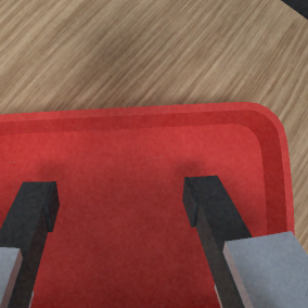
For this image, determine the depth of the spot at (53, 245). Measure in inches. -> 6.1 inches
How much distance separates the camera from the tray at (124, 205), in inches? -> 6.2 inches
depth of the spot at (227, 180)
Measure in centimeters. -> 16.1 centimeters
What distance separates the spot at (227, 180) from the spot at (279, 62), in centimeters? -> 8.2 centimeters
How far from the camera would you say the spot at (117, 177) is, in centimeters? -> 16.0 centimeters
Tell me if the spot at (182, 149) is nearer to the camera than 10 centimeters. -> No
